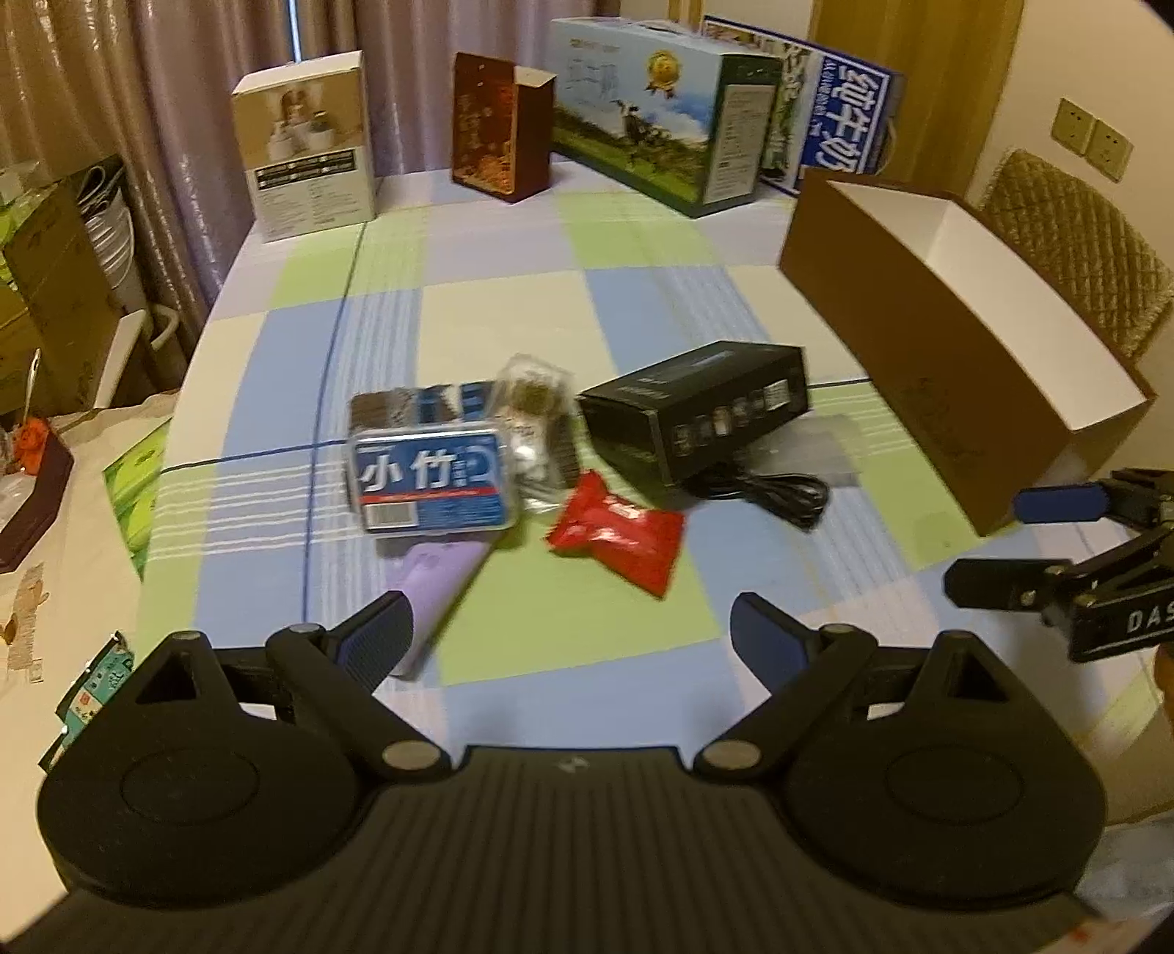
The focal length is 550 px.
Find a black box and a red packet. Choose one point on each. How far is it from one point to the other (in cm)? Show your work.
Black box: pixel (662, 422), depth ≈ 27.5 cm
Red packet: pixel (633, 541), depth ≈ 28.4 cm
Gap in the image plane ≈ 6.3 cm
Depth gap = 28.4 - 27.5 = 0.9 cm
Total distance = √(gap in the image plane² + depth gap²) = √(6.3² + 0.9²) = 6.4 cm
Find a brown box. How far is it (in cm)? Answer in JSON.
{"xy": [996, 376], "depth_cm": 28.0}
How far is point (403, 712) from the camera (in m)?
0.238
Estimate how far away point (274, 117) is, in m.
0.389
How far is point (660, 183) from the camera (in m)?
0.562
